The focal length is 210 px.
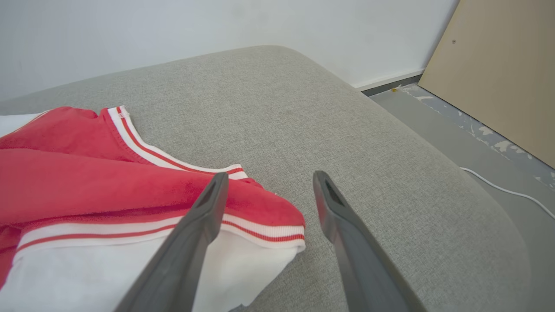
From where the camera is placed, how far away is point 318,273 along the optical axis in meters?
0.143

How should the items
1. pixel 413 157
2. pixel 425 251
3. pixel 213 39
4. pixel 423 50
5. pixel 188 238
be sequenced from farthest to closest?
1. pixel 423 50
2. pixel 213 39
3. pixel 413 157
4. pixel 425 251
5. pixel 188 238

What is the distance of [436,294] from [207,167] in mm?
196

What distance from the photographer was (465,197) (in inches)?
7.59

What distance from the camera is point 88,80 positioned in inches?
11.55

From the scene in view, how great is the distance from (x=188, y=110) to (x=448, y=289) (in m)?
0.280

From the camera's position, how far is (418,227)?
0.550 ft

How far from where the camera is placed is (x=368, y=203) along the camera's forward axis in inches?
6.96

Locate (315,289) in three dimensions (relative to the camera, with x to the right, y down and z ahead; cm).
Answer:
(2.4, 7.6, 13.8)

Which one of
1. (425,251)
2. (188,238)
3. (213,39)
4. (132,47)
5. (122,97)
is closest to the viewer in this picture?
(188,238)

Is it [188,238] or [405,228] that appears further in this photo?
[405,228]

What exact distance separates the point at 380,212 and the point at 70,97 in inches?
14.78

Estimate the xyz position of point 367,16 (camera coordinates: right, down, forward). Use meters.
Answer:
(0.264, -0.464, 0.618)

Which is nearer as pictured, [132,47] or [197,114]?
[197,114]

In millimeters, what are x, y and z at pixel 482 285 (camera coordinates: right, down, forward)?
(147, 82, 147)

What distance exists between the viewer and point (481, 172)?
63.8 cm

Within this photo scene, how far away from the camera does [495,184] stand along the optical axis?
1.988 feet

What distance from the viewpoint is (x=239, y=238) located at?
12.4 cm

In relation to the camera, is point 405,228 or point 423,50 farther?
point 423,50

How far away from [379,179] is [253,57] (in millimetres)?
287

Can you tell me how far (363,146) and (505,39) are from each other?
87.9 centimetres

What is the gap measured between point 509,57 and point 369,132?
853 millimetres

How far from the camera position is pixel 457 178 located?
20.6 cm
